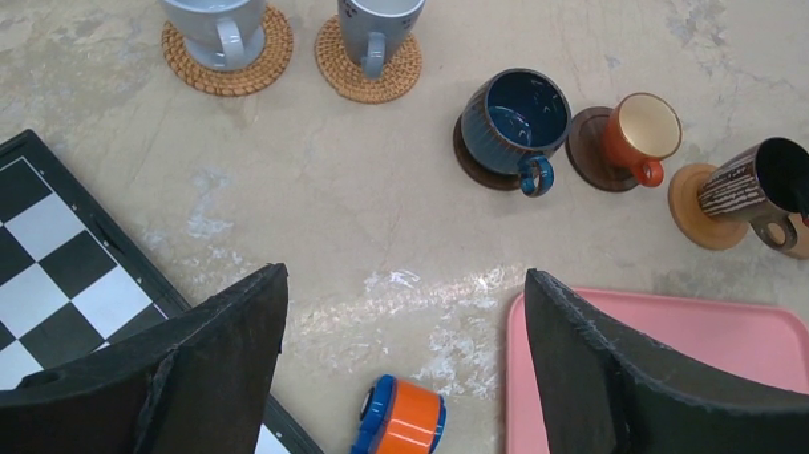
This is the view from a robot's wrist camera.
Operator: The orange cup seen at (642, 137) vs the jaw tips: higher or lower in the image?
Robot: Higher.
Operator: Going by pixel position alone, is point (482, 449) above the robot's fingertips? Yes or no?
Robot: No.
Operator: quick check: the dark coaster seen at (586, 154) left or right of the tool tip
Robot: right
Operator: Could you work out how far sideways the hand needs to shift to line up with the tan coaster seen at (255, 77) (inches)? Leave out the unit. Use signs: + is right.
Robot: -5.6
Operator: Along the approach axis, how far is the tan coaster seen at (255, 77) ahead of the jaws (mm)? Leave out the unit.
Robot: 291
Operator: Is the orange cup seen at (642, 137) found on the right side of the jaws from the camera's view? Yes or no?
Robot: Yes.
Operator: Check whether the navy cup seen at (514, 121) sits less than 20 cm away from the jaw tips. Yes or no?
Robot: No.
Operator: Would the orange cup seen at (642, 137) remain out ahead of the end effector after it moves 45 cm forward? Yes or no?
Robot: No.
